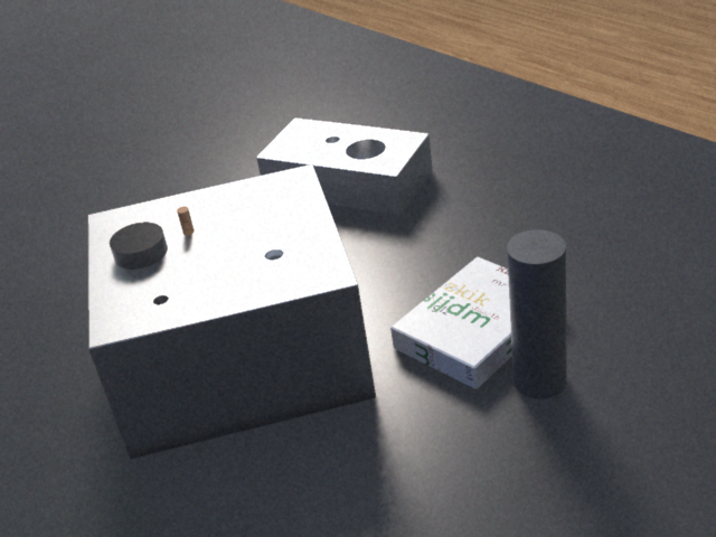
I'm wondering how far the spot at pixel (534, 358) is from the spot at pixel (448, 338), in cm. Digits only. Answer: 4.9
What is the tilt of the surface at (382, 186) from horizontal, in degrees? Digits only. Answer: 90
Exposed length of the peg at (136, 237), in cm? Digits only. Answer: 0.9
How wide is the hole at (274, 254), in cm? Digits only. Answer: 0.9
